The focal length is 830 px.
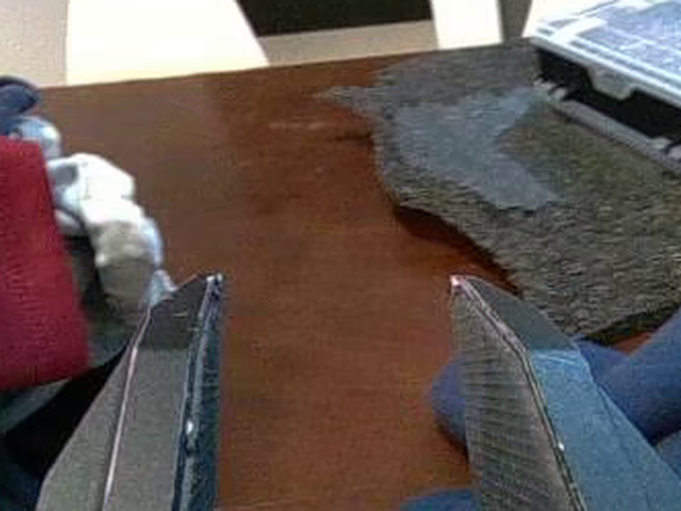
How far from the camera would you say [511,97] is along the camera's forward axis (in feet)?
1.646

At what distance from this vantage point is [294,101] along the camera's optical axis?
63.5 cm

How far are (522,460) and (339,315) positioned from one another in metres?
0.310

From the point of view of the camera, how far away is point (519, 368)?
9.0cm

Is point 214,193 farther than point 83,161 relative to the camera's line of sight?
Yes

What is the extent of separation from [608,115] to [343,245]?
15.1cm

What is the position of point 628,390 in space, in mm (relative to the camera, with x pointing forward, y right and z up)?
(244, 80, -37)

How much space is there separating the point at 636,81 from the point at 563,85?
0.066 m

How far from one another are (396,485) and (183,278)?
195 mm

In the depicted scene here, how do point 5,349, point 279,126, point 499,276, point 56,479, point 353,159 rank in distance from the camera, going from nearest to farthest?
point 56,479, point 5,349, point 499,276, point 353,159, point 279,126

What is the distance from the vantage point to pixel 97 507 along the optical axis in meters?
0.069

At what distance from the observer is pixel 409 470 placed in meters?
0.309

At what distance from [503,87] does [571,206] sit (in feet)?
0.480

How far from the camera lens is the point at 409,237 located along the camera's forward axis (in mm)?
442

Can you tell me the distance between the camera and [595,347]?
0.994 ft

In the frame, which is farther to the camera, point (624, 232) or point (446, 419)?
point (624, 232)

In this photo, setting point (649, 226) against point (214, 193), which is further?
point (214, 193)

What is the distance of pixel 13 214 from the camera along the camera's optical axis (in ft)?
0.886

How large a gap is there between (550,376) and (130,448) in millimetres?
42

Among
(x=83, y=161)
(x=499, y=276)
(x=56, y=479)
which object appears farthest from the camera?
(x=499, y=276)

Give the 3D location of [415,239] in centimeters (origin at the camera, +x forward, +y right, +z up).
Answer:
(44.1, 3.9, 0.9)

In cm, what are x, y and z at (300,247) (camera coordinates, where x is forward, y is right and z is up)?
(45.6, -2.2, 0.5)

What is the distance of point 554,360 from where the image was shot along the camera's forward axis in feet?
0.295
